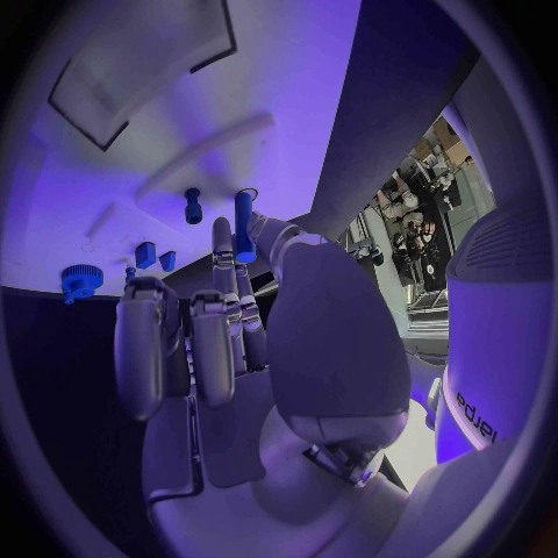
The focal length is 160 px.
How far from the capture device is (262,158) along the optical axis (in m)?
0.103

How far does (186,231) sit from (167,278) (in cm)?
16.0

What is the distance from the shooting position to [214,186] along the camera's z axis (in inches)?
4.26

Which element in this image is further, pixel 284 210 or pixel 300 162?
pixel 284 210

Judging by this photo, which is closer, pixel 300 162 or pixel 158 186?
pixel 158 186

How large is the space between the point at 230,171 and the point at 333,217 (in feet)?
0.859

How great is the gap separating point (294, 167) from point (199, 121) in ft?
0.298

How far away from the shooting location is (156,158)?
0.223 ft

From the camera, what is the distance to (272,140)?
0.092 m

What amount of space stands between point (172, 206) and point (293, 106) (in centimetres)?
10.7

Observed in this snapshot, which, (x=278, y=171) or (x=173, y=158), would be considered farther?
(x=278, y=171)

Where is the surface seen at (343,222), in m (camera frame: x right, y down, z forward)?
(0.172, -0.112, 0.360)

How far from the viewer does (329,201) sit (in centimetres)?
23.6

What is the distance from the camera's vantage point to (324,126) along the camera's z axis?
0.094 metres

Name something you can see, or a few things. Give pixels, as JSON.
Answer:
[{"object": "small blue peg", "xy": [244, 224]}]

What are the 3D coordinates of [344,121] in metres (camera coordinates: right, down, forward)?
(0.058, -0.105, 0.098)

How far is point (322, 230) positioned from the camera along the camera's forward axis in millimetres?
363

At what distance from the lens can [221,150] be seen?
8.2 centimetres
